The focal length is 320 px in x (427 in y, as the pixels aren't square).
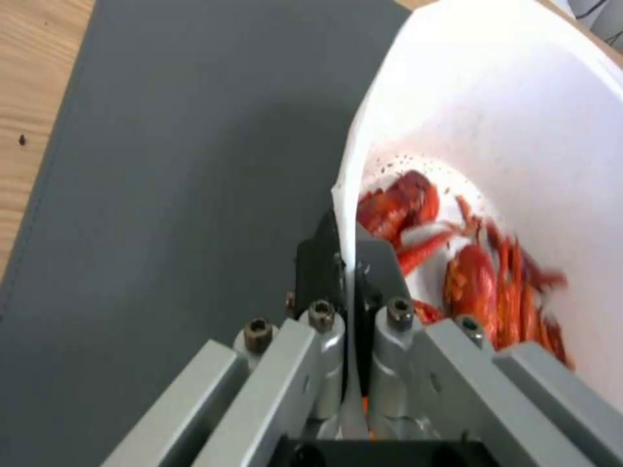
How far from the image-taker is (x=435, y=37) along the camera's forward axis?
0.171 metres

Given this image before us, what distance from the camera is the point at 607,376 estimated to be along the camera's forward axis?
188 millimetres

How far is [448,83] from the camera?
0.197 meters

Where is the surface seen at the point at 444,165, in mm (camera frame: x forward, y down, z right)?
(236, -38, 100)

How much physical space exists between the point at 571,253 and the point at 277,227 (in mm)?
198

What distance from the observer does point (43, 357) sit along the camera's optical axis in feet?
0.431

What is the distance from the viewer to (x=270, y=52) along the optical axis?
0.813 feet

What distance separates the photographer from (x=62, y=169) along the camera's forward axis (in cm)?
15.8

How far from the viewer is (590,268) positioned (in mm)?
203

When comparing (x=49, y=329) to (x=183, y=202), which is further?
(x=183, y=202)

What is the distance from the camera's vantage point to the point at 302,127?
9.26 inches

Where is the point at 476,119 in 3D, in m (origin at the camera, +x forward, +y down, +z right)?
(0.214, -0.058, 0.112)

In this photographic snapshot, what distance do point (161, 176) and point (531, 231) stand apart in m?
0.250

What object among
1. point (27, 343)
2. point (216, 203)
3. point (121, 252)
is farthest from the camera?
point (216, 203)

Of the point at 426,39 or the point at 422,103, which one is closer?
the point at 426,39

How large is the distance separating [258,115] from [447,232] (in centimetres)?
14.6

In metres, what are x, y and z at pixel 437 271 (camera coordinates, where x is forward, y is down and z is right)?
(0.219, 0.020, 0.087)

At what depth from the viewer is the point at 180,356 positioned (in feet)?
0.501

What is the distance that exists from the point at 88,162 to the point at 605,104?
0.287 metres

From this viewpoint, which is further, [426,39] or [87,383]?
[426,39]

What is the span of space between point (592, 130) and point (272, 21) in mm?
230

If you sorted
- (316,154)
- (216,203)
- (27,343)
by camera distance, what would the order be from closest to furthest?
(27,343) → (216,203) → (316,154)

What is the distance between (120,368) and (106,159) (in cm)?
8.4
